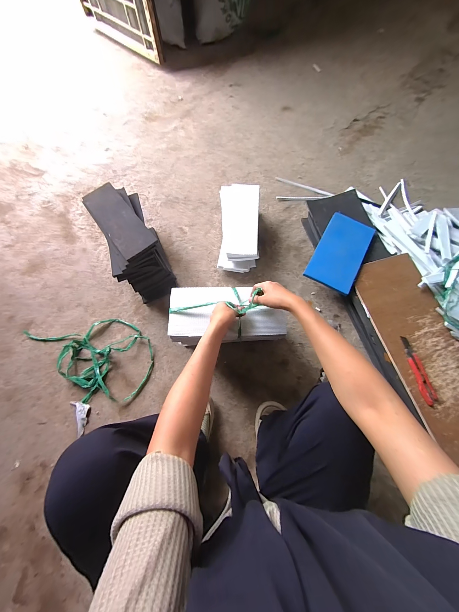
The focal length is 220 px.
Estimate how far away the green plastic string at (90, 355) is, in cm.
70.1
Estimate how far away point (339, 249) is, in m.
0.74
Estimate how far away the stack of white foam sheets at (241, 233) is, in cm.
79.9
